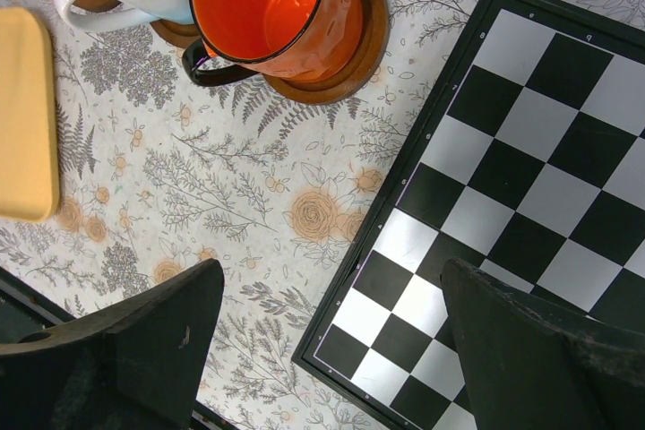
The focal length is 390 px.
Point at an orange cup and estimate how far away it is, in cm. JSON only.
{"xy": [305, 54], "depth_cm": 22.9}
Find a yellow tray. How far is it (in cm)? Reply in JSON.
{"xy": [4, 167], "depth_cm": 44.5}
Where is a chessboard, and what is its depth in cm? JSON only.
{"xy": [547, 184], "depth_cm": 24.5}
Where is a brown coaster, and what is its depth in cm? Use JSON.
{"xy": [326, 91], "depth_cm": 29.6}
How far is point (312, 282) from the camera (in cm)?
33.4
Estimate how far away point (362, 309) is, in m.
0.300
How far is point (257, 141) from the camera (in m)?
0.333
